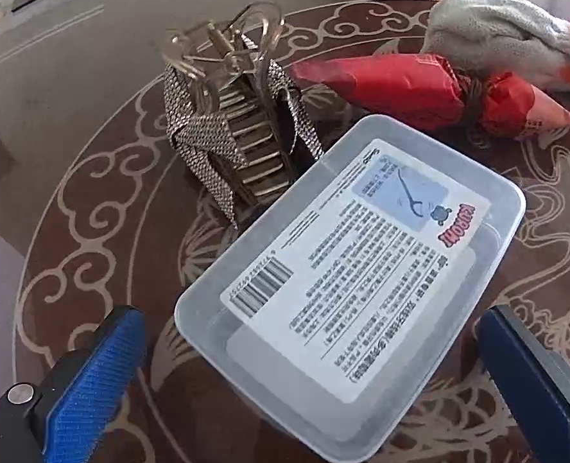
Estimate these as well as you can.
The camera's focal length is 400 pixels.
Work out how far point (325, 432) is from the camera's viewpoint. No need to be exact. ~7 centimetres
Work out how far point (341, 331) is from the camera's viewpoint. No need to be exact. ~8 centimetres
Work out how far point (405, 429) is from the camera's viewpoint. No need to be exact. ~10 centimetres
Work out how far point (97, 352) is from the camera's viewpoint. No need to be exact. ~9 centimetres
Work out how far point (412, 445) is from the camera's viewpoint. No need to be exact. ~10 centimetres
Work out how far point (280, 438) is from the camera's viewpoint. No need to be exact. ~10 centimetres
